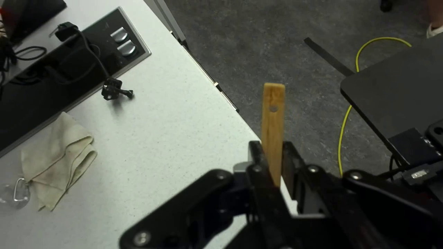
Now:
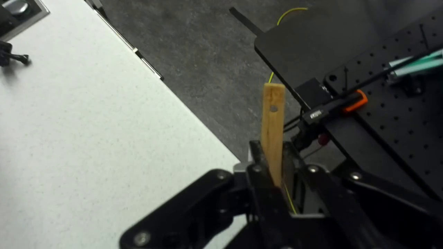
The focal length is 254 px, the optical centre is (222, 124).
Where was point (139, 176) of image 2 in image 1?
hidden
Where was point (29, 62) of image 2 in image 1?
[132, 96]
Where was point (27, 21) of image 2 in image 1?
[133, 61]
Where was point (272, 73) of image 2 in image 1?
[349, 106]
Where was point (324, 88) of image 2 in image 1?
[426, 141]
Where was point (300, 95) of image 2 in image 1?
[396, 147]
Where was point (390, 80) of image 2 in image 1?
out of view
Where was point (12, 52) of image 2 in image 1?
[121, 87]
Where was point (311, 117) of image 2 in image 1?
[413, 176]
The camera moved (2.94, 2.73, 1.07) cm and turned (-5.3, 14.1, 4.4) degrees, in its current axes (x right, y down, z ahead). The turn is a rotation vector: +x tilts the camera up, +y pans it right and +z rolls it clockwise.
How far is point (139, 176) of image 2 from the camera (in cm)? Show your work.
In image 1: hidden, so can't triangulate
Estimated depth ≈ 36.3 cm
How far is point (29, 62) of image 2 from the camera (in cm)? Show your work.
In image 1: (132, 96)
Lens distortion: small
Corrected for the turn = (132, 96) rotated by (5.3, -14.1, -4.4) degrees = (48, 77)
Shift in x = 48 - 29 = 19 px
Pixels from centre = 48 - 222 = -174 px
Depth = (focal length * move right - pixels from centre * move ahead) / shift = (254 * 2.94 - (-174) * 1.07) / 19 = (746.76 - (-186.18)) / 19 = 932.94 / 19 = 49.1 cm
